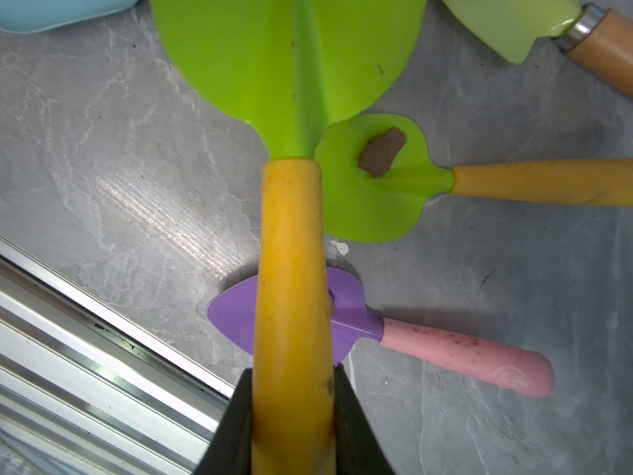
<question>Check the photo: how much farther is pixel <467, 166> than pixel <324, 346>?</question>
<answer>About 9.7 cm</answer>
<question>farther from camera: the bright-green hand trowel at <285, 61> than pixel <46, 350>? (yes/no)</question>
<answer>No</answer>
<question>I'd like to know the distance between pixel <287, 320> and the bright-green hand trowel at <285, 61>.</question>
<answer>About 6.4 cm</answer>
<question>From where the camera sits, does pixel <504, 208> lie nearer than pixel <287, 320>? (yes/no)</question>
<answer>No</answer>
